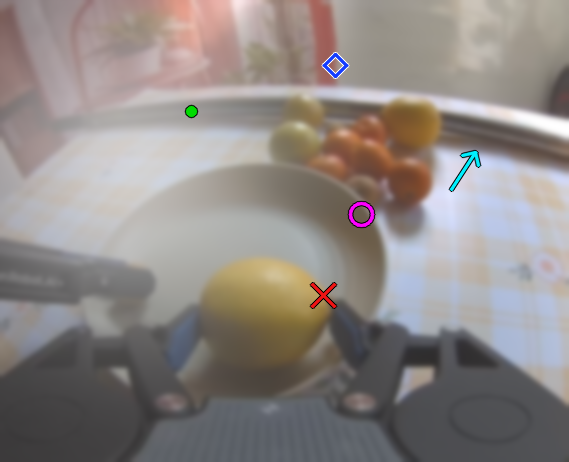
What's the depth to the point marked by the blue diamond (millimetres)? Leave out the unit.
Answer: 1133
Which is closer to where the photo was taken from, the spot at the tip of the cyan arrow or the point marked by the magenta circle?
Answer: point marked by the magenta circle
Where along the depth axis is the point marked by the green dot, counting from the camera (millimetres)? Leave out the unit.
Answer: 423
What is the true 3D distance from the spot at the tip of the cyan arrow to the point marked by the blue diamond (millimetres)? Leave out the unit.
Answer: 1007
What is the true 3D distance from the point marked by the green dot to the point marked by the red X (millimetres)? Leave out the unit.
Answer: 385
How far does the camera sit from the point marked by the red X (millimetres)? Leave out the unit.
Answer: 130
